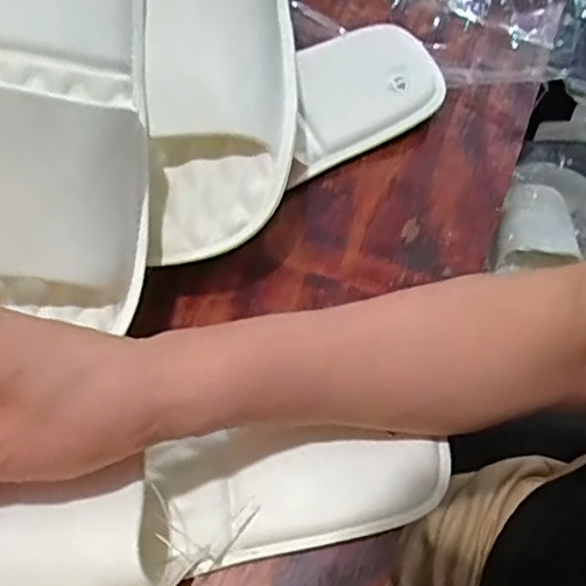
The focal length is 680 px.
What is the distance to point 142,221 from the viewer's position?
12.84 inches

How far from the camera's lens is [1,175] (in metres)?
0.278

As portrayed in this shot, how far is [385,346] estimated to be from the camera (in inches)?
11.54

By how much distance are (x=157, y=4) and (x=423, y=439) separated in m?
0.240

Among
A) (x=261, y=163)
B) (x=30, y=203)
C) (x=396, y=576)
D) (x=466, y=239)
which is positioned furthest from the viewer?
(x=396, y=576)

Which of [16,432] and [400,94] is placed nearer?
[16,432]

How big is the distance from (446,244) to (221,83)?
15.0cm

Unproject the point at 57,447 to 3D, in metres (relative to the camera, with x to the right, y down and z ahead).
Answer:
(-0.081, 0.054, 0.239)

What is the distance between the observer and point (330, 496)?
312 millimetres

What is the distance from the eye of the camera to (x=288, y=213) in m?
0.403

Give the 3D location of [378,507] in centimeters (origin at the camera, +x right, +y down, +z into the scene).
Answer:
(4.0, 10.1, 31.1)

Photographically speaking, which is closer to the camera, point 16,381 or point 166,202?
point 16,381

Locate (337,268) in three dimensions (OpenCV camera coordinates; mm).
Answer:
(26, -13, 387)

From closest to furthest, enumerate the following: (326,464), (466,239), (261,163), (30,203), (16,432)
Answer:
(16,432) → (30,203) → (326,464) → (261,163) → (466,239)

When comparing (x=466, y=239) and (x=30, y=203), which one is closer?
(x=30, y=203)

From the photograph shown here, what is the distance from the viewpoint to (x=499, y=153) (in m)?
0.425

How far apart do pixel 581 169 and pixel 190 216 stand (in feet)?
2.106

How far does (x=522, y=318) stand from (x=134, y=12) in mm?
226

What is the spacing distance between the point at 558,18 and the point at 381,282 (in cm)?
23.6

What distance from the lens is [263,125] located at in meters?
0.353

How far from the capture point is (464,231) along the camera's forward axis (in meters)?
0.402

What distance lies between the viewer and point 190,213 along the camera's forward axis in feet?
1.166

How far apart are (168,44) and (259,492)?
21.5cm
